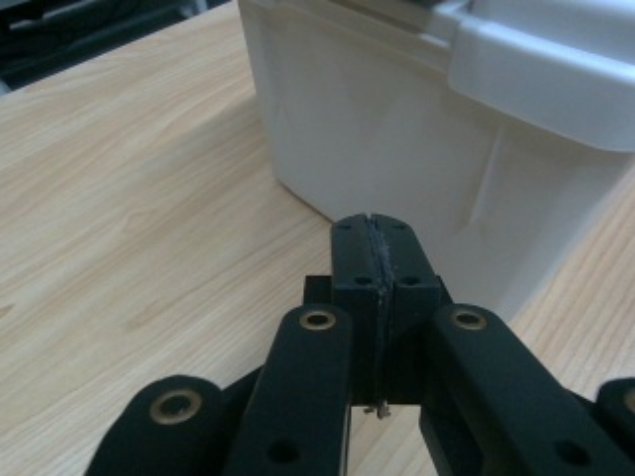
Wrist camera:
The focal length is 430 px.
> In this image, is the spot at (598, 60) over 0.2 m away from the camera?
nope
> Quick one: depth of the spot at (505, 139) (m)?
0.112 m
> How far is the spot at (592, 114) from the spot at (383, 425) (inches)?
5.3 in
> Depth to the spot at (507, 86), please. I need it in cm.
10.4 cm
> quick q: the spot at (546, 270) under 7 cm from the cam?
nope
